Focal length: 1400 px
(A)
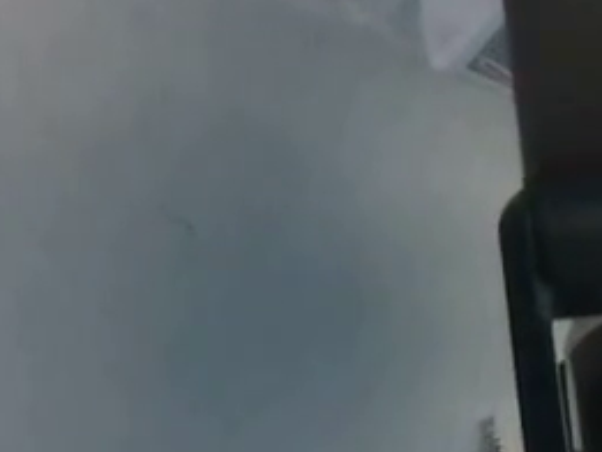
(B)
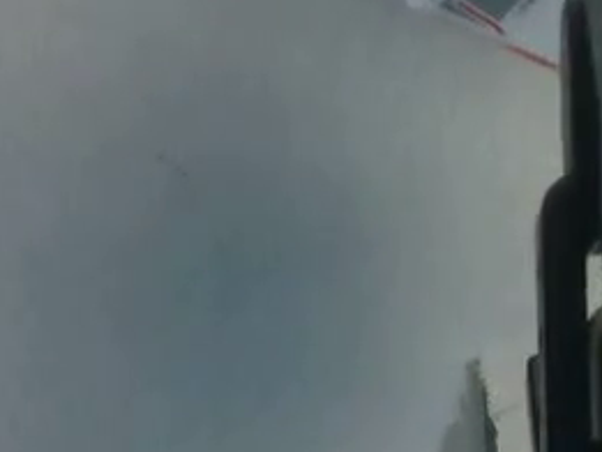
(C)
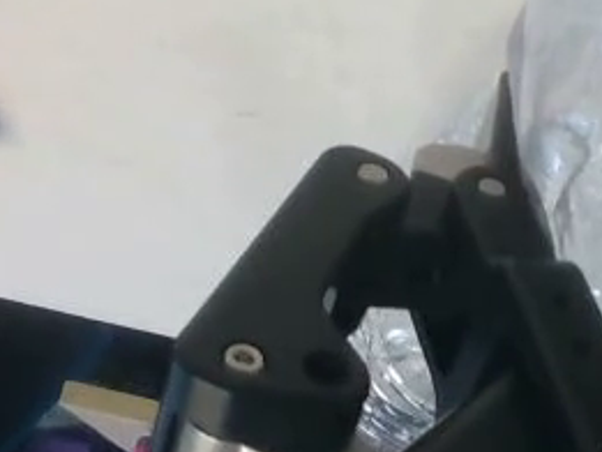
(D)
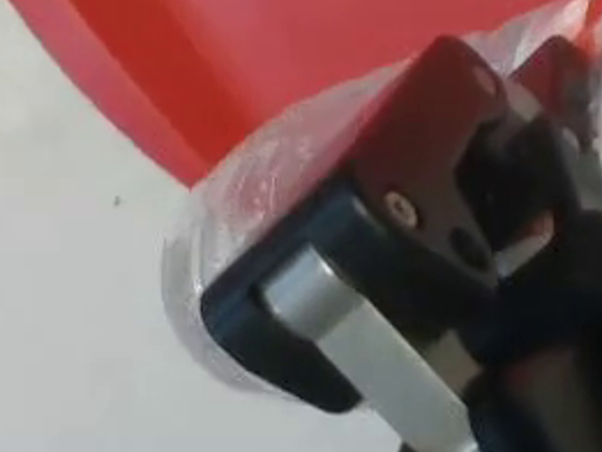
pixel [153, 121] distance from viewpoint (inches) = 20.5
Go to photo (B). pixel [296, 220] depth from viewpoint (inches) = 14.4
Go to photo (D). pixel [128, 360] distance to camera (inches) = 24.0
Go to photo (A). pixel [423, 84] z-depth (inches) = 12.4
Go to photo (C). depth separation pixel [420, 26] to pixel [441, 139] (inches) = 2.1
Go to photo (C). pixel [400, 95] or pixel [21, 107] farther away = pixel [21, 107]
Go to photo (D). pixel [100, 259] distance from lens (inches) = 23.4
